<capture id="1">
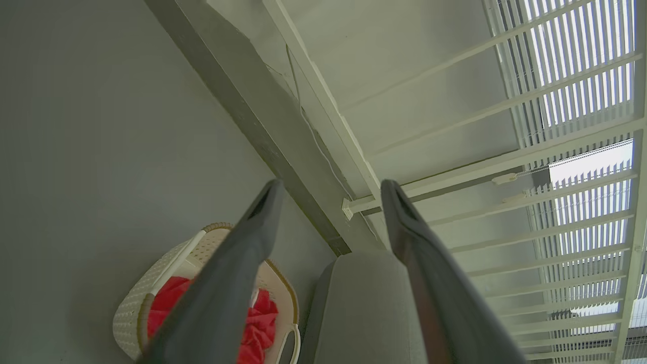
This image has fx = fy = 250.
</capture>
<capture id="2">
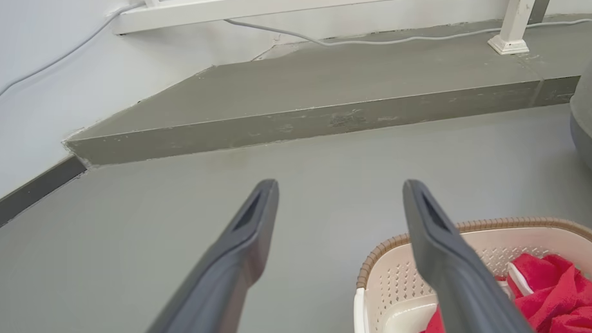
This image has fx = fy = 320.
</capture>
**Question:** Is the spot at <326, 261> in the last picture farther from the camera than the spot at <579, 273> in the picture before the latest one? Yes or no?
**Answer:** no

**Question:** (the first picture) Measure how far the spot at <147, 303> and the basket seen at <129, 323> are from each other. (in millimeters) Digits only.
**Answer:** 46

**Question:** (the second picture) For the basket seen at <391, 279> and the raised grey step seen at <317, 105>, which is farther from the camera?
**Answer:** raised grey step

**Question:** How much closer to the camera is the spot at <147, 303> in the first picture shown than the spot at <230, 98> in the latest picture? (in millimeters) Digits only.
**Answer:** 427

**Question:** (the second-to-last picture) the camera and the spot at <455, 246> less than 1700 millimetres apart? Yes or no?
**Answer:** yes

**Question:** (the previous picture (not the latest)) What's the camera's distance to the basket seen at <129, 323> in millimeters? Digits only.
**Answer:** 303

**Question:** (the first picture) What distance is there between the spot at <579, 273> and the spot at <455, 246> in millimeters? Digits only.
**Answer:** 522

